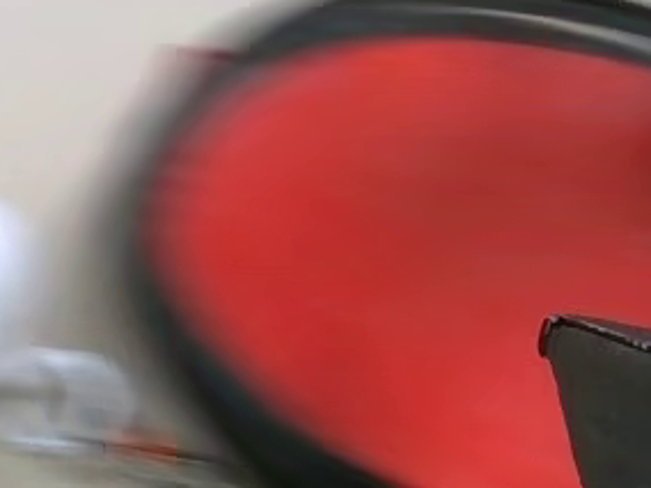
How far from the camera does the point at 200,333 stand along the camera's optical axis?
174 millimetres

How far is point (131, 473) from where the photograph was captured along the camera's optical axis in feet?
0.55

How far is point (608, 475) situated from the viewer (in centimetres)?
9.5

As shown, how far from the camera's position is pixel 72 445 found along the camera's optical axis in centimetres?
17.3

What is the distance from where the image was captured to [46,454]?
17.1 cm

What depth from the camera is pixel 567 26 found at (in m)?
0.26

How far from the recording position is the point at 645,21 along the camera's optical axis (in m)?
0.26

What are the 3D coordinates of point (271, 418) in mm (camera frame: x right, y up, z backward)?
(-10, -31, -162)

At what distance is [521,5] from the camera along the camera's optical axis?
0.26 m

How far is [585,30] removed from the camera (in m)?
0.26
